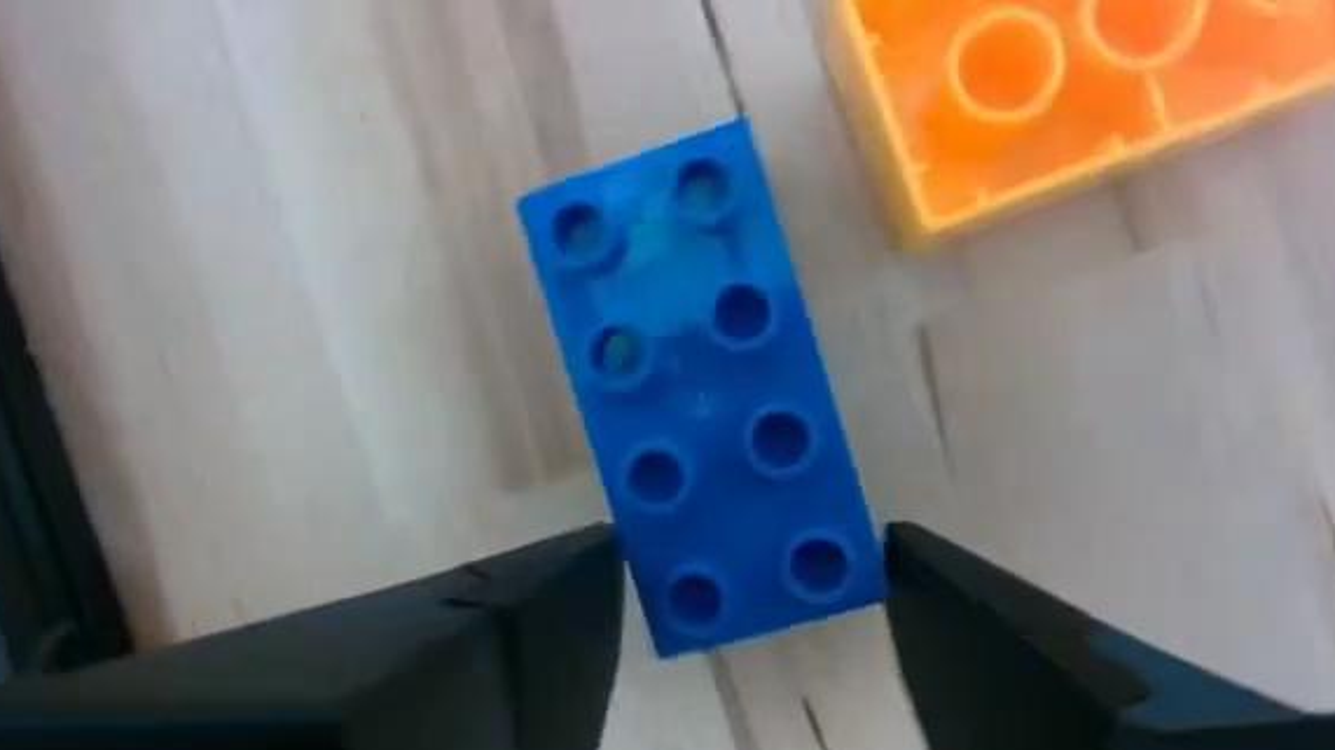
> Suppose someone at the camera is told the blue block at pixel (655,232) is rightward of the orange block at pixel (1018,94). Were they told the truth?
no
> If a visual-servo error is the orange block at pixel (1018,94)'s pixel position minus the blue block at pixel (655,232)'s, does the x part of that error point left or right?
right
